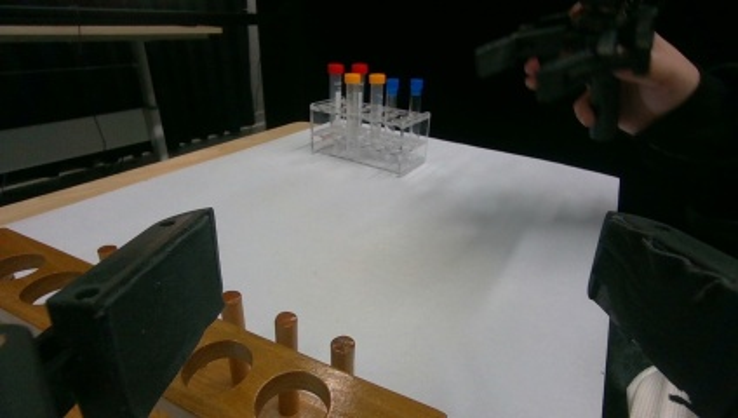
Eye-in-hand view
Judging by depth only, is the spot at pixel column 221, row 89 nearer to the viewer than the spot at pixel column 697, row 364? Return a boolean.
false

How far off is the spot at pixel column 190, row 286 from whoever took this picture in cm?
7.6 centimeters

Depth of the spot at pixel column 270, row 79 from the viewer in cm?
149.0 centimeters

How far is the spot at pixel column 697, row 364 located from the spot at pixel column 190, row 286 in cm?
9.3 centimeters

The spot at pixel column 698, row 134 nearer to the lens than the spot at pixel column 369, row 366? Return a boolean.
false

